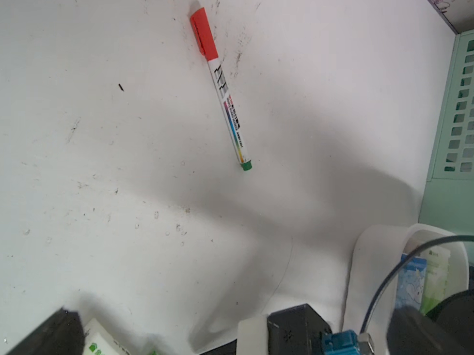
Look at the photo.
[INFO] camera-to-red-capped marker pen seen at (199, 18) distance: 28.4 cm
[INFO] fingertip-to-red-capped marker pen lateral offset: Left 3.3 cm
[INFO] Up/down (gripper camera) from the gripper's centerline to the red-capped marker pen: Up
